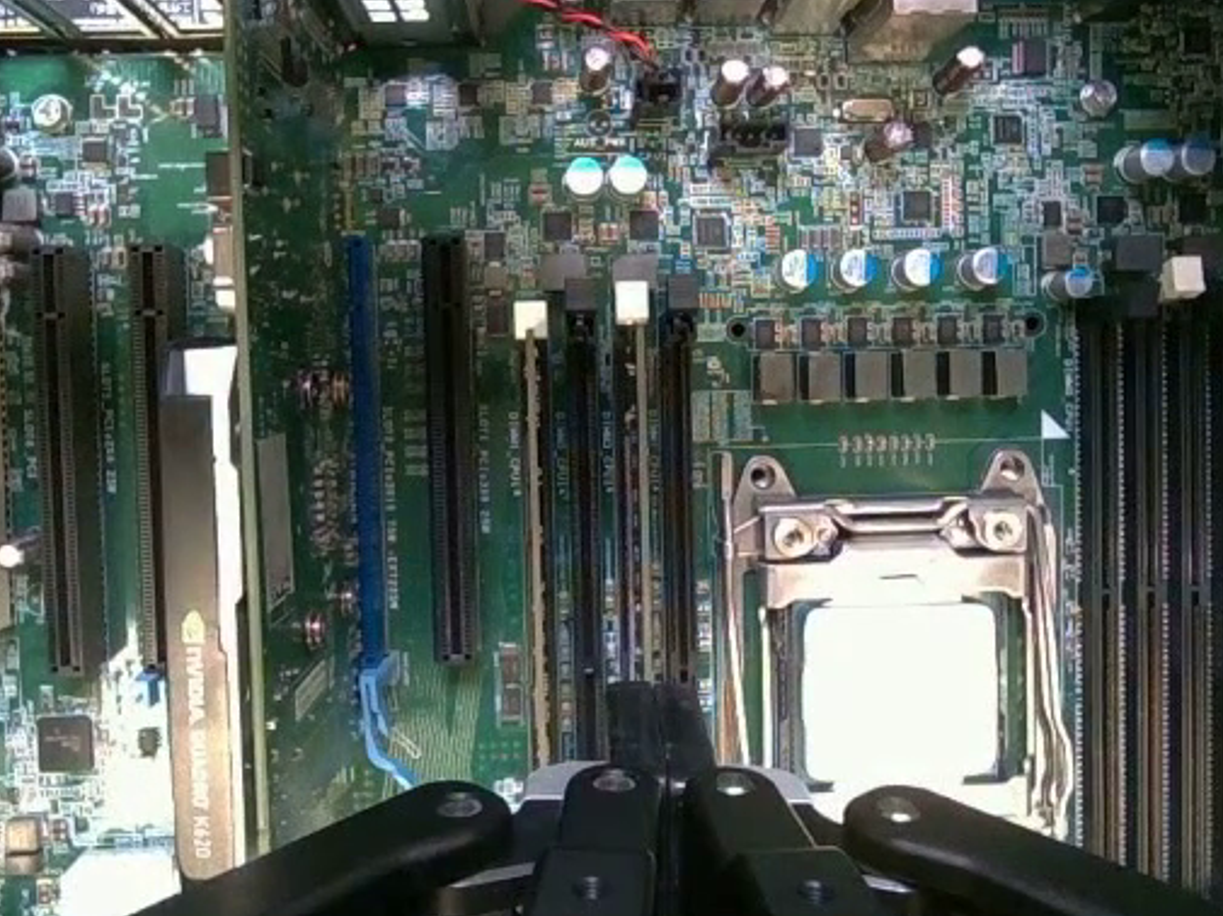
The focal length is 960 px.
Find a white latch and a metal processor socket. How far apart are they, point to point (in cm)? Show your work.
White latch: pixel (630, 301), depth ≈ 19.0 cm
Metal processor socket: pixel (897, 653), depth ≈ 20.5 cm
Gap in the image plane ≈ 9.4 cm
Depth gap = 20.5 - 19.0 = 1.5 cm
Straight-line distance = sqrt(gap in the image plane^2 + depth gap^2) = sqrt(9.4^2 + 1.5^2) = 9.5 cm
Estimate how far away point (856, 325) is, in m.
0.208
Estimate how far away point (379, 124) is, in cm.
20.6
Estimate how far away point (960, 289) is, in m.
0.210
